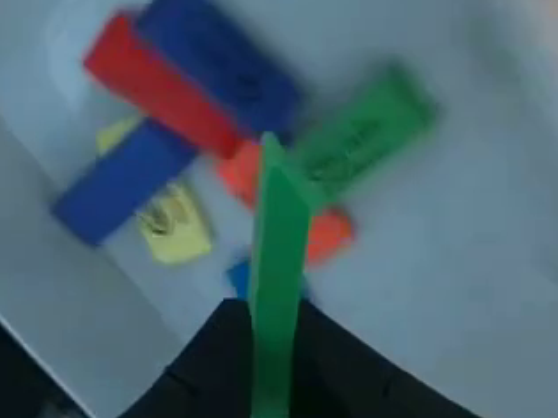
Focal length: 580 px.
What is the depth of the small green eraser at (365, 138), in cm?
16.7
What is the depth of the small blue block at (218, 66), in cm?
16.7
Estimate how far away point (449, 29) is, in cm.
15.8
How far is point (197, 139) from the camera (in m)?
0.170
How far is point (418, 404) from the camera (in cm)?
6.6
